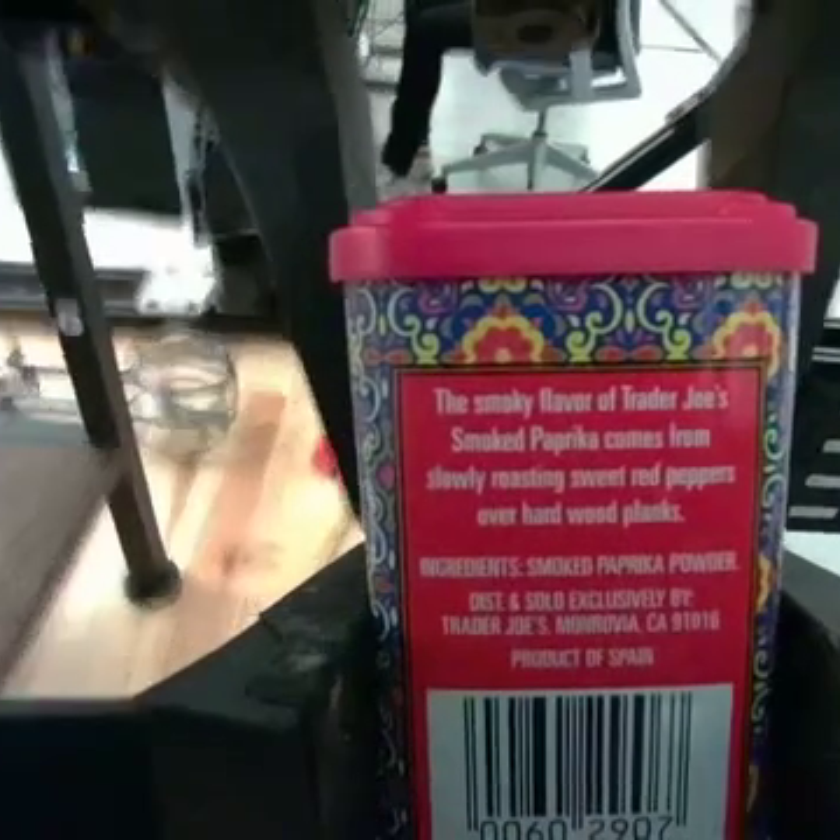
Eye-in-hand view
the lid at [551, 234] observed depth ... 0.063 metres
